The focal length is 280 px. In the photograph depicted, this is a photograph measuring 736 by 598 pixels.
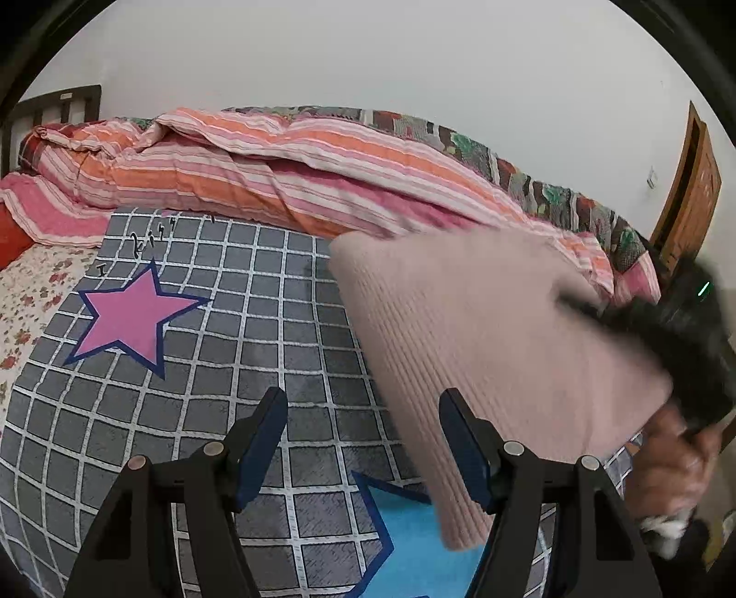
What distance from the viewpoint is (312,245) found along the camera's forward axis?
0.390m

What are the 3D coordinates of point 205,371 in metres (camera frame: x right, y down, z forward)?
(-0.141, 0.047, 0.222)

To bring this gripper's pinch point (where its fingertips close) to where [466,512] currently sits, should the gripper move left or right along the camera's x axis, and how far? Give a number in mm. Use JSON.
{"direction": "right", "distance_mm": 51}

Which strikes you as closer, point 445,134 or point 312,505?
point 312,505

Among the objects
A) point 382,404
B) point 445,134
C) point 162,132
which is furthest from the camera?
point 445,134

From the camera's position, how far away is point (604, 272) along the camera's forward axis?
51.1 centimetres

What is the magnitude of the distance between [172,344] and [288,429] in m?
0.142

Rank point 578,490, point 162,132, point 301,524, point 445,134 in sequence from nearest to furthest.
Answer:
point 578,490 < point 301,524 < point 162,132 < point 445,134

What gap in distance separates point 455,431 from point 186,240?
1.268 feet

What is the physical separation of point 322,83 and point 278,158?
31.4 centimetres

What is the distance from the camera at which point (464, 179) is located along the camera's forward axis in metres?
0.442

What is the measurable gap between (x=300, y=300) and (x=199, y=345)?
142 mm

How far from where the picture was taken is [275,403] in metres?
0.100

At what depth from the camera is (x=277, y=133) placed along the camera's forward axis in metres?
0.381

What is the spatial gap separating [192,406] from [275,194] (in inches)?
12.70

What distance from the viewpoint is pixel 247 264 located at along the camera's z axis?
0.349 metres

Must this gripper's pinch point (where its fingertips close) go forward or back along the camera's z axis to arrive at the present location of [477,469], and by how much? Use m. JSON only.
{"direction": "back", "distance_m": 0.059}

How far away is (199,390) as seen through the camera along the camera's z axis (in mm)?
204

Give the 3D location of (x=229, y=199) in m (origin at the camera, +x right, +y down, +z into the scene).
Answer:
(-0.208, -0.184, 0.375)

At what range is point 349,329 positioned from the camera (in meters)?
0.334

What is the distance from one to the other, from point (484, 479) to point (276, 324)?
0.897ft

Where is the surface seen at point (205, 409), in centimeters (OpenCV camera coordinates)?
(-12.6, 7.2, 19.3)

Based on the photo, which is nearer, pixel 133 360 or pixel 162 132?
pixel 133 360

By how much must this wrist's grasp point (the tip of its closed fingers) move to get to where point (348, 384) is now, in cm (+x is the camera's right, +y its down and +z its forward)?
(-1.4, 2.7, 13.4)

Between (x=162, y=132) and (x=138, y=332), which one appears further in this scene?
(x=162, y=132)

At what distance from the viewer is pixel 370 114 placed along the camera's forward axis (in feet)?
1.518

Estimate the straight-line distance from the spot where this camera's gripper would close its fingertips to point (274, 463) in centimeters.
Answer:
10.7
